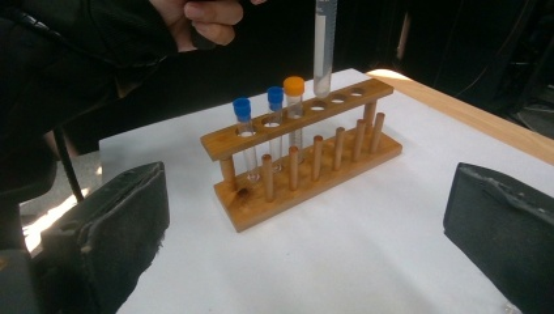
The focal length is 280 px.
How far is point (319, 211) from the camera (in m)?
0.312
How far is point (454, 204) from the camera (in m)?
0.084
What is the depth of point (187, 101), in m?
1.219
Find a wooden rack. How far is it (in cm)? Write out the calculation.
Pixel: (341, 156)
Endpoints: (216, 185), (381, 130)
Apparent span = √((381 − 216)² + (185 − 130)²) = 174 px
Actual span ≈ 20.6 cm
Depth = focal length × actual span ÷ apparent span = 280 × 20.6 ÷ 174 = 33.1 cm
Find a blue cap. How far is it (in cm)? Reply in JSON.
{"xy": [241, 104], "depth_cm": 26.0}
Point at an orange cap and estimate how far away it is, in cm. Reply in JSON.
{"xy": [293, 84], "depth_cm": 27.9}
